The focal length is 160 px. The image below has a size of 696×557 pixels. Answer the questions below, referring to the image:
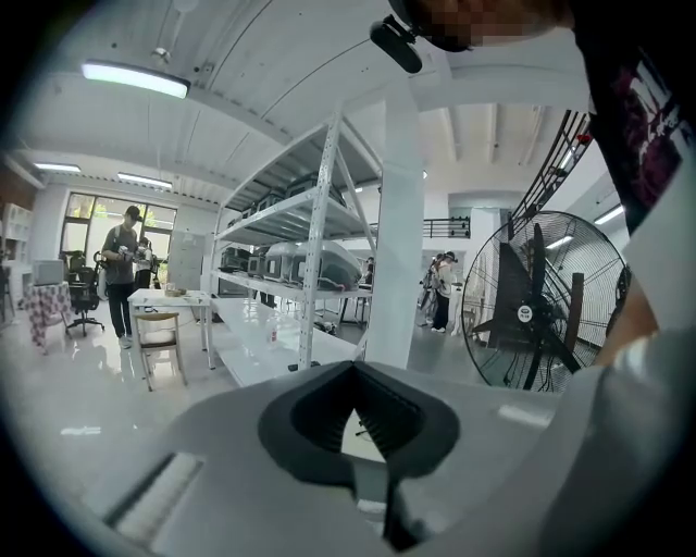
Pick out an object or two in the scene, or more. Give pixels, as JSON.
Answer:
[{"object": "chair", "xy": [161, 337]}]

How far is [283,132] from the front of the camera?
1.59 meters

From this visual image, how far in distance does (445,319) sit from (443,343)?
53.0 centimetres

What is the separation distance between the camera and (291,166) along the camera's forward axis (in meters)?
1.00

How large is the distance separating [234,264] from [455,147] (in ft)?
23.45

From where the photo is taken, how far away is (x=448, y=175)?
5287 millimetres

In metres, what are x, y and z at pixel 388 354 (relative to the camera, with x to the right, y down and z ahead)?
(0.224, 0.431, 0.875)

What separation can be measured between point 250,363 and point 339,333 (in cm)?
130.4

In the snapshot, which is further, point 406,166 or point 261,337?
point 261,337

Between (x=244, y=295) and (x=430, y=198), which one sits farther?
(x=430, y=198)

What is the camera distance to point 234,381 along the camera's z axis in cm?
124.3

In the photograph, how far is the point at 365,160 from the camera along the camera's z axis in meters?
0.90

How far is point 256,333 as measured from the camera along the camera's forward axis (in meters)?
1.09

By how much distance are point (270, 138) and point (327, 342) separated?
2.32 meters

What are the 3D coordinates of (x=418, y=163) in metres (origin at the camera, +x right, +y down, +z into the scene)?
(0.428, -0.720, 0.858)

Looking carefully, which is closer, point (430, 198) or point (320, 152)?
point (320, 152)

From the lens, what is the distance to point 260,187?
128.1cm

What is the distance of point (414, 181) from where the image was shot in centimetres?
83.4
